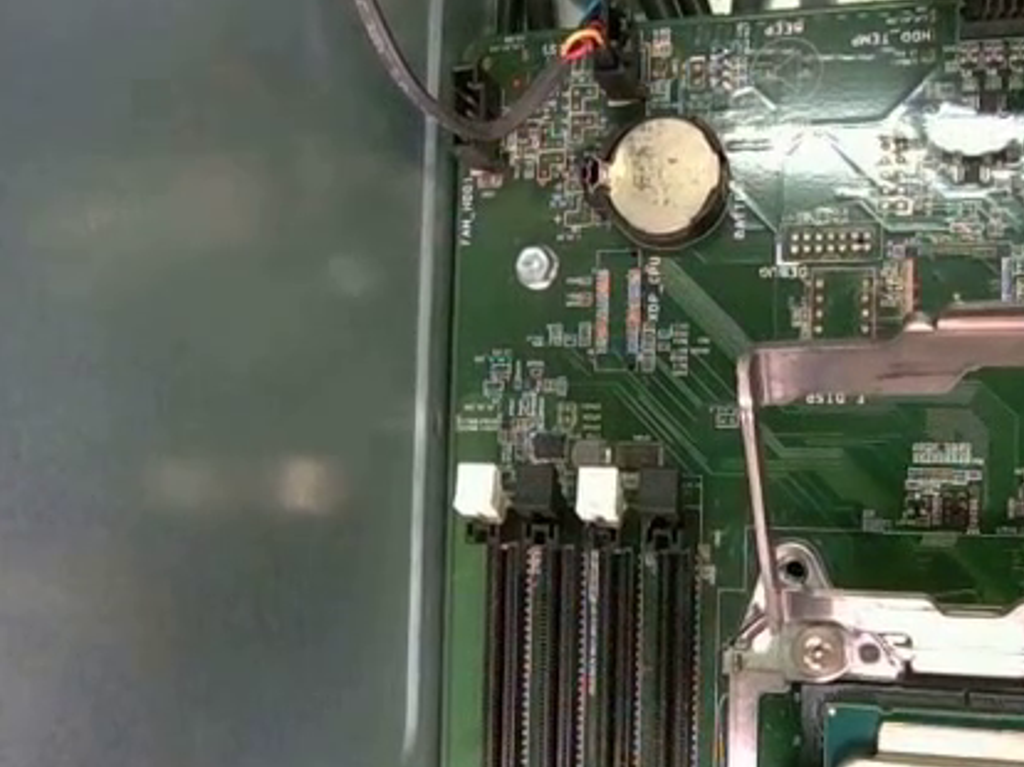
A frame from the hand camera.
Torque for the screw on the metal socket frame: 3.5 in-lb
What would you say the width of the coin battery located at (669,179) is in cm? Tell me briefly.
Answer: It's about 2.5 centimetres across.
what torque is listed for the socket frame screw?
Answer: The listed torque is 3.5 in-lb.
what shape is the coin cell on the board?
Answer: Round, like a disc.
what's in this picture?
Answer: A close-up of part of a green computer motherboard, with a plain grey-green surface to its left.
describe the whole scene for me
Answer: A green circuit board fills the right side, with a silver coin cell near the top, memory slots with black and white end latches at the bottom, and a metal frame around a socket at lower right. A dark cable runs in from the top to a connector on the board. The left side is a smooth, mostly empty grey-green surface with some blurry reflections.
